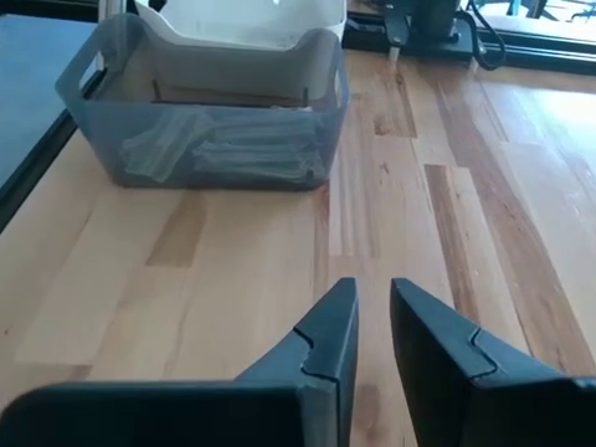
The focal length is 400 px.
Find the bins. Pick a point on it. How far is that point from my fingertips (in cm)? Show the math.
Where the fingertips would meet: at (379, 294), depth ~ 10.9 cm
Bins: at (215, 112), depth ~ 27.4 cm
Ahead = object depth - fingertip depth = 27.4 - 10.9 = 16.5 cm
Right of the fingertips ~ -9.6 cm
Down from the fingertips ~ -9.6 cm
Straight-line distance = sqrt(ahead**2 + right**2 + down**2) = sqrt(16.5**2 + (-9.6)**2 + (-9.6)**2) = 21.4 cm
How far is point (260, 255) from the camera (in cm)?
28.6
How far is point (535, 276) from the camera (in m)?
0.30
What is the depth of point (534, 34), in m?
0.56
